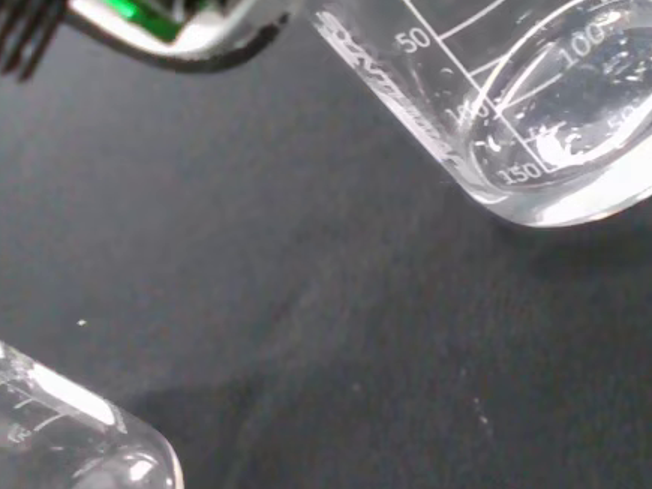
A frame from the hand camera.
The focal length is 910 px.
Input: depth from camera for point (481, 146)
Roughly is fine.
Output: about 16 cm
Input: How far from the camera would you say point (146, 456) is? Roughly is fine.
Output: about 20 cm
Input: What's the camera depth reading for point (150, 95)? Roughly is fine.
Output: about 35 cm
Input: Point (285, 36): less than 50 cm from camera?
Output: yes
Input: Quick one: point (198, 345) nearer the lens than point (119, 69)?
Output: yes
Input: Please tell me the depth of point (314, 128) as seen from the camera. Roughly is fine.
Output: about 26 cm
